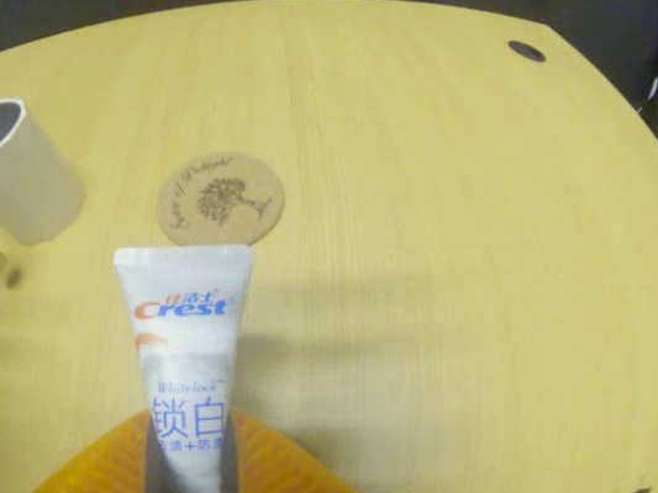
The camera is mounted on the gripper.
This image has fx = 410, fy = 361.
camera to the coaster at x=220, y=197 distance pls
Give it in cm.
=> 27.6cm
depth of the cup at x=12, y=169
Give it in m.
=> 0.183m
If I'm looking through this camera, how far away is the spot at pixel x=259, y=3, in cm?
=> 49.0cm
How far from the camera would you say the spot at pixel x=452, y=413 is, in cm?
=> 20.8cm
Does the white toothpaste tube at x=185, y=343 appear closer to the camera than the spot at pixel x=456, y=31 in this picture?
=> Yes
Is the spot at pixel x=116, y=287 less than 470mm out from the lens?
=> Yes
